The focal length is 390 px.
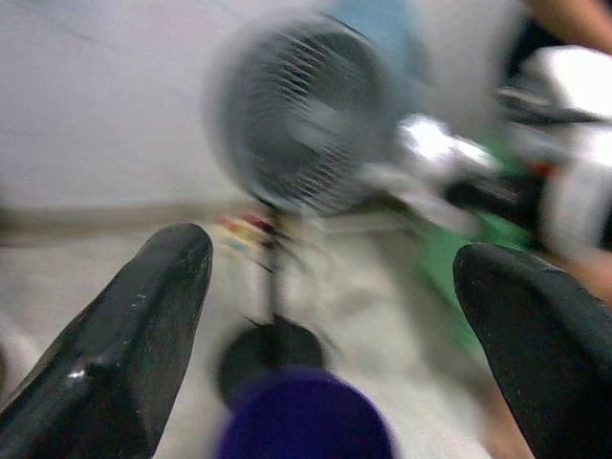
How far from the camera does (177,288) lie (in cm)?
7.5

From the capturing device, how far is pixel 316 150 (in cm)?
55.4

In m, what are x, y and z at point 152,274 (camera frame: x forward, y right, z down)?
(0.070, -0.028, 0.008)

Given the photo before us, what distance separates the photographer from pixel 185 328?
84 mm

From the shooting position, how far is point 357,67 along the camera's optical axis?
53.3 centimetres

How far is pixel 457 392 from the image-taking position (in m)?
0.964

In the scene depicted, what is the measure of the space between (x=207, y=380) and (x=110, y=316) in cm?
94.0

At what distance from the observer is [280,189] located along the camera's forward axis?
0.568 m

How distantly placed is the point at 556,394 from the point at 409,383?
98.7 centimetres

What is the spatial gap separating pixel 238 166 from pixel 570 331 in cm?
49.0

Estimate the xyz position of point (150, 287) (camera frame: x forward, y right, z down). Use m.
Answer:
(0.067, -0.027, 0.010)

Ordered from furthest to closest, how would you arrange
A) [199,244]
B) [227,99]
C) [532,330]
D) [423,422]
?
[423,422] → [227,99] → [199,244] → [532,330]

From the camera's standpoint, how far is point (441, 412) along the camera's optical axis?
3.010 ft

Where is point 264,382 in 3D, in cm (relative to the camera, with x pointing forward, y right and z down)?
(66.0, -7.6, 25.8)

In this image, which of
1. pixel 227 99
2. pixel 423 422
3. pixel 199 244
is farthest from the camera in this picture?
pixel 423 422

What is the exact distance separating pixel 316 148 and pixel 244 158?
10.3cm

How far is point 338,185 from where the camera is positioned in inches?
23.26

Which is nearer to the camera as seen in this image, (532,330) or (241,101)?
(532,330)

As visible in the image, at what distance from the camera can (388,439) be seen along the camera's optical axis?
1.893 ft

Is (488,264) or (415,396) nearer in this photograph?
(488,264)

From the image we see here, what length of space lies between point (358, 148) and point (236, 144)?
7.13 inches

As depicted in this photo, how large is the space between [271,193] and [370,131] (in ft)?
0.570
